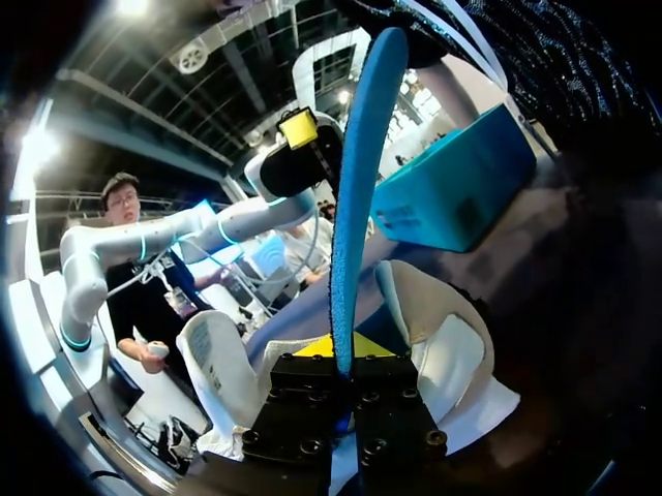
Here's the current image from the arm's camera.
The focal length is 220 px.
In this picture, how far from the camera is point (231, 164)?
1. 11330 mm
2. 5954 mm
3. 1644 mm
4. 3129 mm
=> 2. 5954 mm
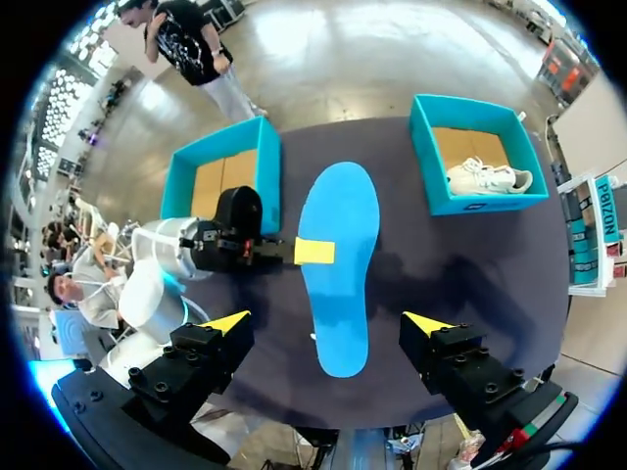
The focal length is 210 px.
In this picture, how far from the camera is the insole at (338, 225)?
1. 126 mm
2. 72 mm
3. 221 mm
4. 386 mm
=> 3. 221 mm
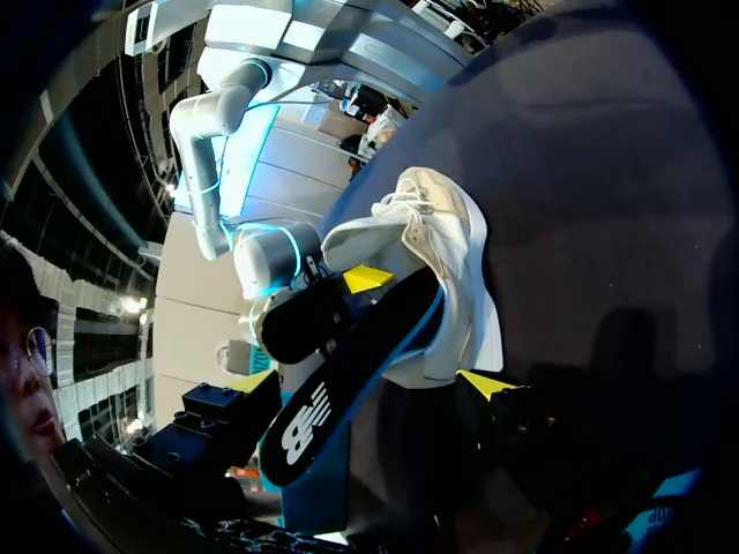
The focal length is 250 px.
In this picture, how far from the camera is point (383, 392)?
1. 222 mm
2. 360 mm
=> 2. 360 mm
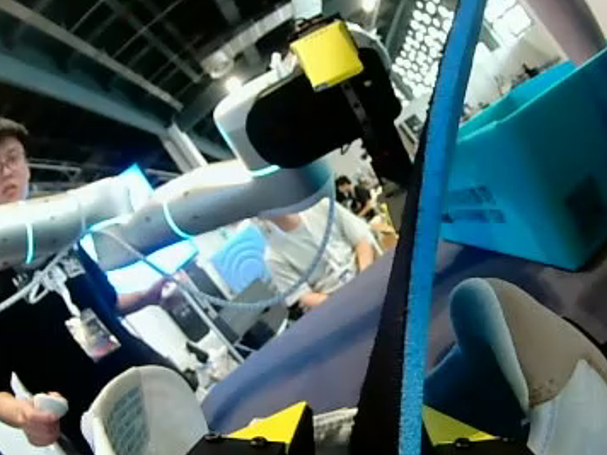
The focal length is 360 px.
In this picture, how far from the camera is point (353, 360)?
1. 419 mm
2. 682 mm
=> 1. 419 mm
